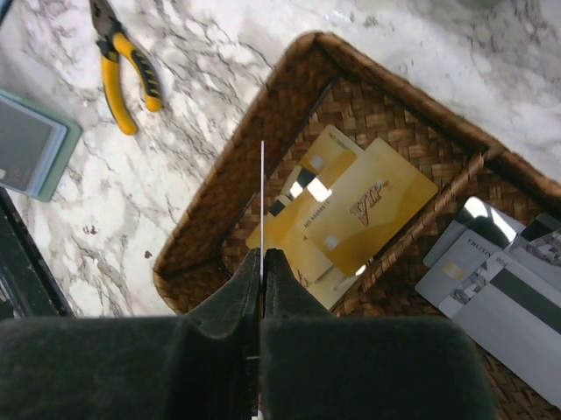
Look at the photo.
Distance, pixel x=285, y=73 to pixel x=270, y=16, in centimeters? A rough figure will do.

~11 centimeters

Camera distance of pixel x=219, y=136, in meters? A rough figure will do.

~0.29 meters

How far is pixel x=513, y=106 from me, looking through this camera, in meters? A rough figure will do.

~0.21 meters

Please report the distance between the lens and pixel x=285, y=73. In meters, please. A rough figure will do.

~0.18 meters

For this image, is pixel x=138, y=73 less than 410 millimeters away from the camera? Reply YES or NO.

YES

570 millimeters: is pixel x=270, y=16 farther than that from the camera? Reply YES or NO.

NO

